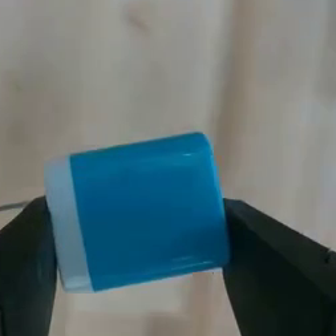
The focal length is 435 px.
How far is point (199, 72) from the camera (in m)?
0.161
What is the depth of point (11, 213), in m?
0.155
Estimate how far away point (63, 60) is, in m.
0.152
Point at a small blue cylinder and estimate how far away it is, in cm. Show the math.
Pixel: (139, 226)
Endpoints: (124, 146), (149, 281)
Apparent size = √((149 - 124)² + (281 - 146)²) = 137 px
Physical size ≈ 3.0 cm
Depth = focal length × physical size / apparent size = 435 × 3.0 / 137 = 9.5 cm
